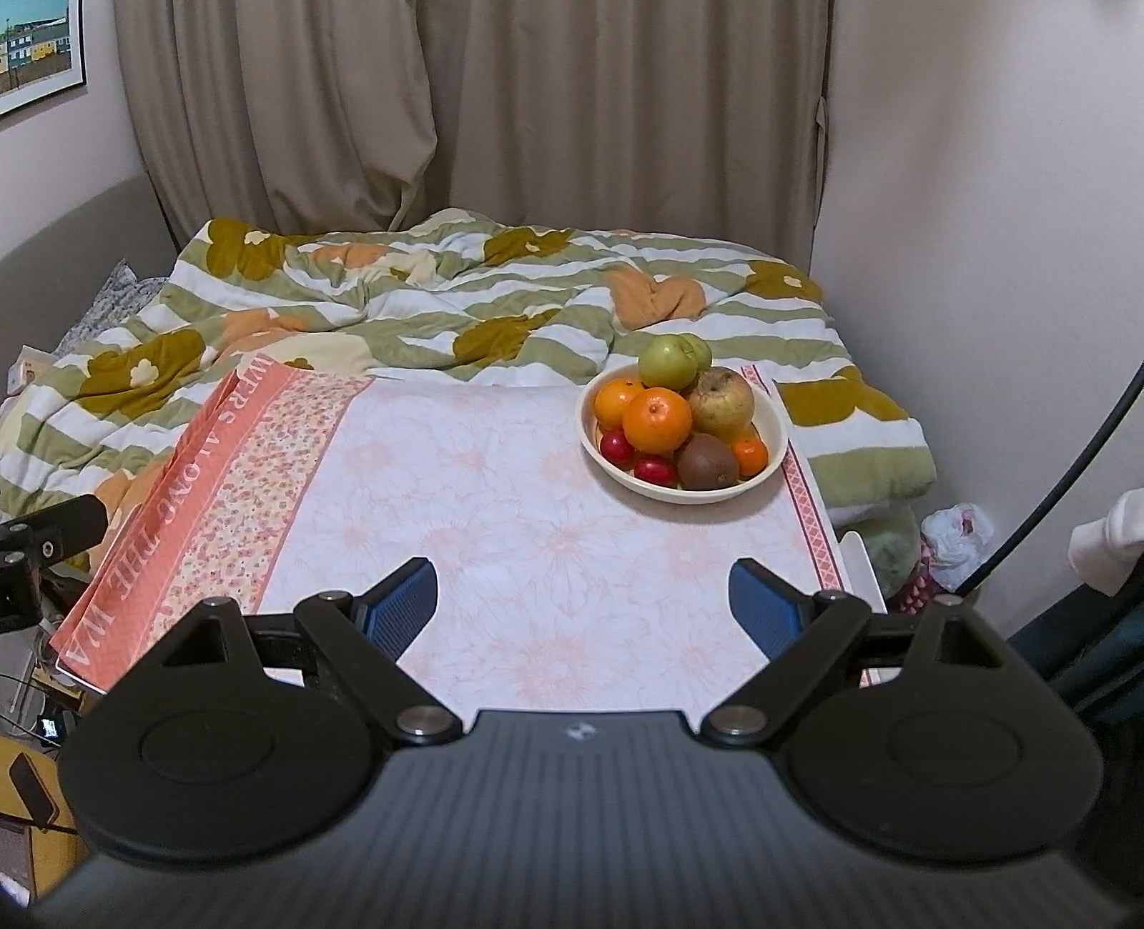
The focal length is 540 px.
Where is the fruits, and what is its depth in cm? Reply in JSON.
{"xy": [673, 419], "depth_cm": 43.8}
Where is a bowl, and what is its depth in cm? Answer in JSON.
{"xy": [776, 429], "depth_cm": 49.3}
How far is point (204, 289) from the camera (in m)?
1.041
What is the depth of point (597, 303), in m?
1.016
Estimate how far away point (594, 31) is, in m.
1.152
